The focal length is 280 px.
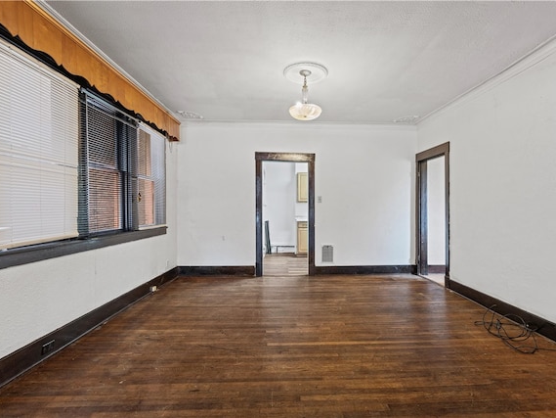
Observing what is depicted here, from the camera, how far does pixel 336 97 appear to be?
3.59 meters

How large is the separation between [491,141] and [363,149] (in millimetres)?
2050

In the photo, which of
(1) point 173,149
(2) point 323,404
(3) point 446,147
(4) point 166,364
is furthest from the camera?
(1) point 173,149

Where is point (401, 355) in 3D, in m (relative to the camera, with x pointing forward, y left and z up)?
(2.16, -0.99, -1.17)

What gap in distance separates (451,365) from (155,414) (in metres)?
2.04

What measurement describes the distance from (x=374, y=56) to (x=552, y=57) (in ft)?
5.10

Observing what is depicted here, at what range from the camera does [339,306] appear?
128 inches

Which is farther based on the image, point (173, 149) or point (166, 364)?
point (173, 149)

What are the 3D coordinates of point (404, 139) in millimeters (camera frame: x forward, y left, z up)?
(4860, -2276, 1248)

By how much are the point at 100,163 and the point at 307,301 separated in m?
2.79

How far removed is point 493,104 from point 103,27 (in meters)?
3.95

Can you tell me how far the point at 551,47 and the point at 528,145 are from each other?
848 mm

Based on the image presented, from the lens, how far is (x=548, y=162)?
7.89ft

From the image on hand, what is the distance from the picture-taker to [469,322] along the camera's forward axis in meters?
2.76

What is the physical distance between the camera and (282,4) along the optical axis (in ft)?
6.34

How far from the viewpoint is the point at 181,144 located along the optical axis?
483 cm

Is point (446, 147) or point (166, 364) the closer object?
point (166, 364)

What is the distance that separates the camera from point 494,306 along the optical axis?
2997 millimetres

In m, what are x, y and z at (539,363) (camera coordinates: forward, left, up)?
(2.01, -1.99, -1.17)

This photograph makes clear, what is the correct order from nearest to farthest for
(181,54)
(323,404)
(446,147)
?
(323,404)
(181,54)
(446,147)

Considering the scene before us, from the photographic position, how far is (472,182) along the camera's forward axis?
3411 millimetres

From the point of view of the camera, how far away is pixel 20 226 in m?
2.04
